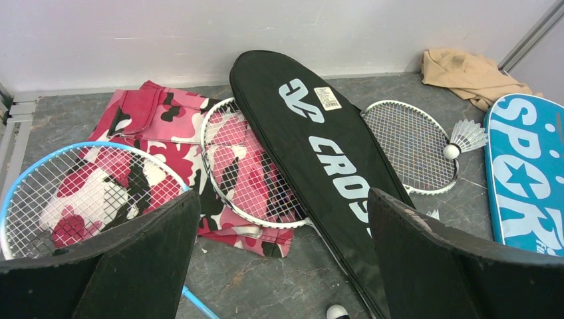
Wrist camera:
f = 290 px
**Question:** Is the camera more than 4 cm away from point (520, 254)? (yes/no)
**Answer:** yes

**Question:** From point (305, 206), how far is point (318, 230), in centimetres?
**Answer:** 3.5 cm

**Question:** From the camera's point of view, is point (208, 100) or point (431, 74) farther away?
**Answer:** point (431, 74)

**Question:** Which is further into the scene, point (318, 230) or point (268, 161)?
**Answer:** point (268, 161)

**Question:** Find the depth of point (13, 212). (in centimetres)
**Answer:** 35.7 cm

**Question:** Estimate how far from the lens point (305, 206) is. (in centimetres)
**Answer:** 37.9 cm

